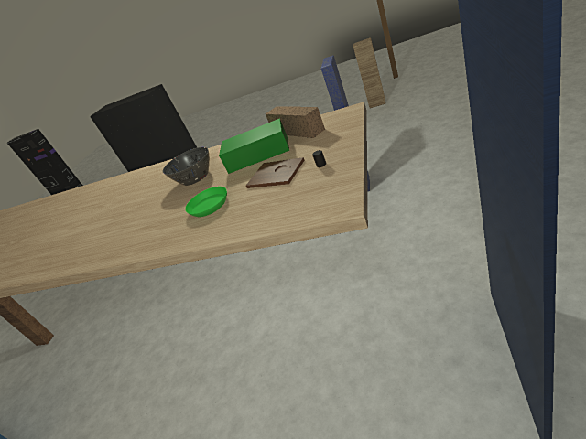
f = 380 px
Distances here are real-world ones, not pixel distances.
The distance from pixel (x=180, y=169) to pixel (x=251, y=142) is 27.2 cm.
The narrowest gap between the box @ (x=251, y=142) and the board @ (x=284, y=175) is 3.5 cm.
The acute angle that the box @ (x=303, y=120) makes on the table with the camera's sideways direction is 48 deg.
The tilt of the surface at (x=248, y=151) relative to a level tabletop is 90 deg.
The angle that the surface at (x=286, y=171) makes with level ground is 3 deg.
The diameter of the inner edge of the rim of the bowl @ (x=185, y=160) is 14.2 cm.
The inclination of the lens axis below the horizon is 32 deg.
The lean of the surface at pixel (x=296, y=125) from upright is 0 deg.
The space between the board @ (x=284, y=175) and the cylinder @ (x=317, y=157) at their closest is 4.7 cm.
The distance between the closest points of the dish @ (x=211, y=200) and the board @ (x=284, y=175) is 4.8 cm.
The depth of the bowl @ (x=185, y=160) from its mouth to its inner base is 5.8 cm.
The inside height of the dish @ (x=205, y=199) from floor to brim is 1.6 cm.
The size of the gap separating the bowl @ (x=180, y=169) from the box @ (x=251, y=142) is 3.9 cm.
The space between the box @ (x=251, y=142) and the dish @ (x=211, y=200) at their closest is 9.5 cm.
